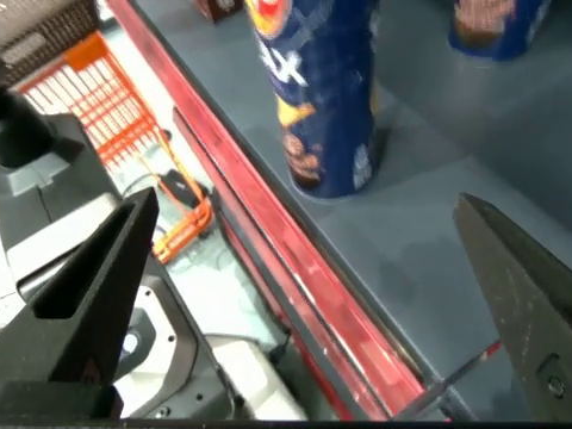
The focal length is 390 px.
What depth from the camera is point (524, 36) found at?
30.6 centimetres

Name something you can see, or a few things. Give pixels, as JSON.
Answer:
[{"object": "orange basket", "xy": [98, 82]}]

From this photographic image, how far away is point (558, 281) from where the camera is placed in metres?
0.08

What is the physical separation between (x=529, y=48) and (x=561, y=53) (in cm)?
2.3

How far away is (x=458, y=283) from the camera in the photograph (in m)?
0.24

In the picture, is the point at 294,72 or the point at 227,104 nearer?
the point at 294,72

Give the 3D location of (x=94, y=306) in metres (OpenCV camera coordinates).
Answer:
(-0.039, 0.019, 0.077)

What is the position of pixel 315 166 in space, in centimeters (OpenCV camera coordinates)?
(1.9, -3.2, 26.2)

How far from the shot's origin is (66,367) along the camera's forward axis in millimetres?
67

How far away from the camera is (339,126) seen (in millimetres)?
235

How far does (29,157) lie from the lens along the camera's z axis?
0.50 metres

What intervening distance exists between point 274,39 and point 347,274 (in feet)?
0.51

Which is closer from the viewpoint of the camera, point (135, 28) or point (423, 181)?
point (423, 181)

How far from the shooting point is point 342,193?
282 mm

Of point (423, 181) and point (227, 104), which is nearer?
point (423, 181)

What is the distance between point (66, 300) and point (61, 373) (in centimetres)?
1.7

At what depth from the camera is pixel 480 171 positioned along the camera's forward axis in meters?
0.28

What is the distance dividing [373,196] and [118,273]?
0.724ft
